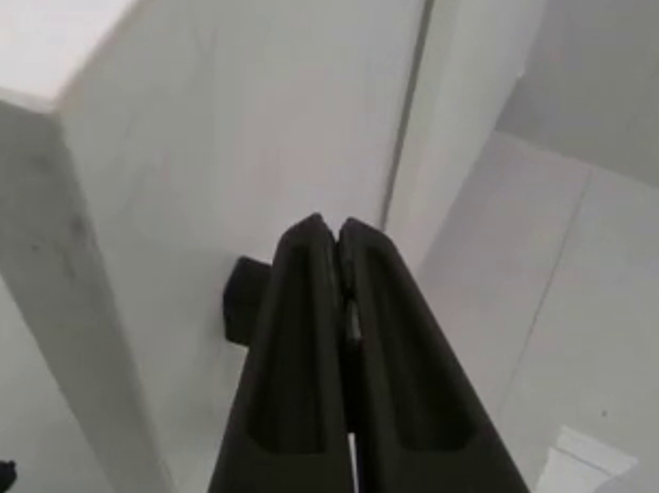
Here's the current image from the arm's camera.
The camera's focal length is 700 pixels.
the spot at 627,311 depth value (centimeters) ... 95.2
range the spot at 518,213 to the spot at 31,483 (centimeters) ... 74.6
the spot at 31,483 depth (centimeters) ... 77.0
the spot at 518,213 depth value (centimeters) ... 104.6
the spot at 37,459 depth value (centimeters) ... 78.7
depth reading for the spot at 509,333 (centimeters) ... 92.2
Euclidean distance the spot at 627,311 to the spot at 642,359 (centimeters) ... 7.0
